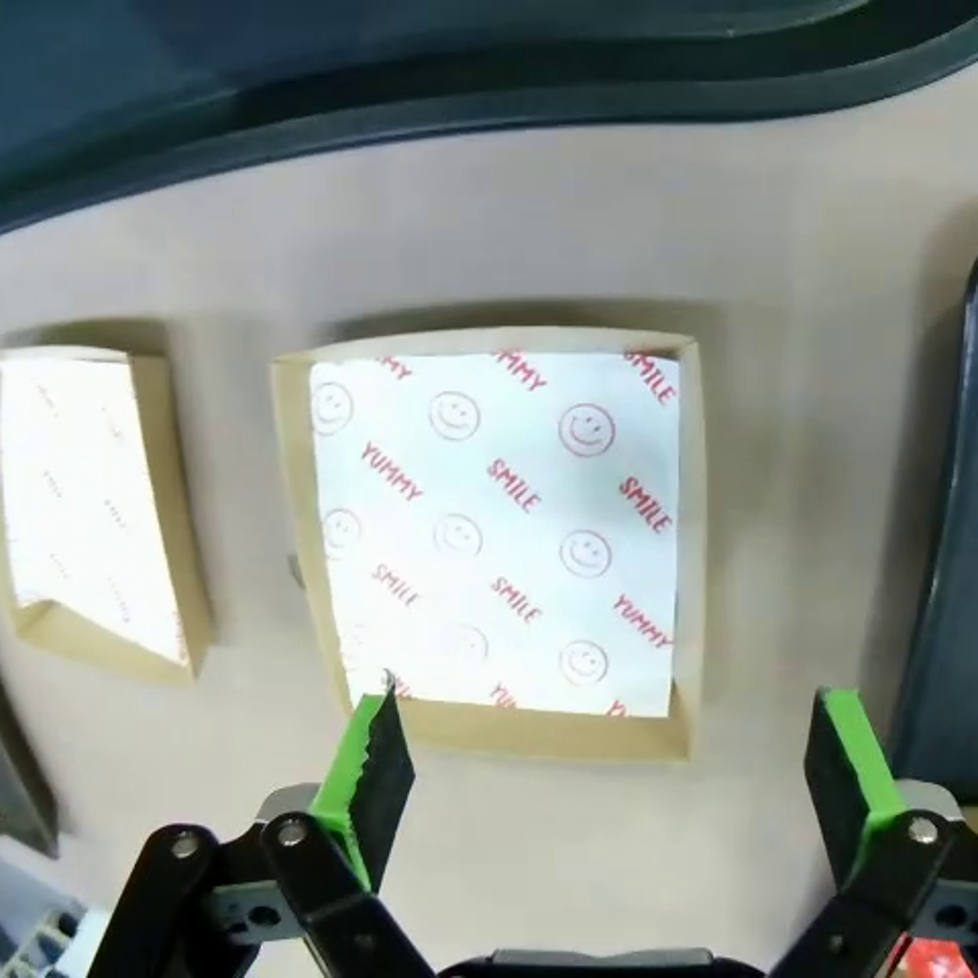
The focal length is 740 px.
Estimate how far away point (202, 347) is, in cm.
24.7
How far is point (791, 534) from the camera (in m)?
0.24
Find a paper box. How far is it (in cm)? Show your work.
Pixel: (498, 498)
Endpoints: (298, 544), (703, 544)
Size in the image = 703 − 298 = 405 px
True size ≈ 13.7 cm
Distance from the camera = focal length × true size ÷ size in the image = 740 × 13.7 ÷ 405 = 25.0 cm
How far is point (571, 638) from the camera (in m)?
0.26
